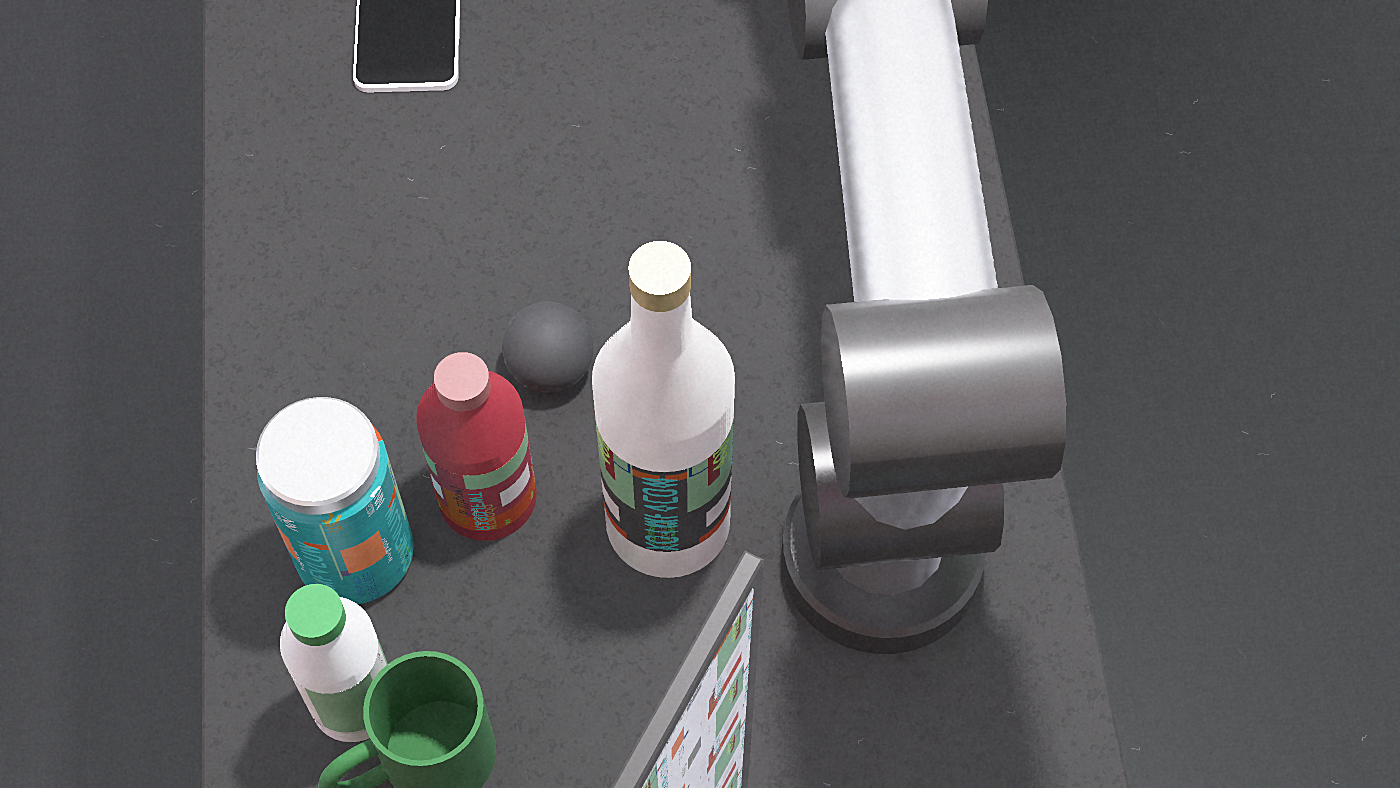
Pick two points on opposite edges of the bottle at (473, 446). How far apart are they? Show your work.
Actual span ≈ 5.8 cm
Edges: (425, 456), (527, 436)
Apparent span = sqrt((527 - 425)^2 + (456 - 436)^2) = 104 px
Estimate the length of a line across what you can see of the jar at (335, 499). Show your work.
Actual span ≈ 6.9 cm
Edges: (275, 520), (395, 480)
Apparent span = sqrt((395 - 275)^2 + (520 - 480)^2) = 126 px
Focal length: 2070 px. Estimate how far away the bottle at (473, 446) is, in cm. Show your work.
Distance from the camera = focal length * actual span / apparent span = 2070 * 5.8 / 104 = 115.4 cm
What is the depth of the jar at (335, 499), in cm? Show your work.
Distance from the camera = focal length * actual span / apparent span = 2070 * 6.9 / 126 = 113.4 cm
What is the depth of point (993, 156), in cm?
138.7
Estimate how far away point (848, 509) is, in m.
1.099
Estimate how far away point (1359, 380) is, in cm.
204.8
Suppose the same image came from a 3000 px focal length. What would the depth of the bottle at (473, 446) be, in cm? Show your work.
Distance from the camera = focal length * actual span / apparent span = 3000 * 5.8 / 104 = 167.3 cm
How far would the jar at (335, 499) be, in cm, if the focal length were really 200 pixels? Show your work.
Distance from the camera = focal length * actual span / apparent span = 200 * 6.9 / 126 = 11.0 cm
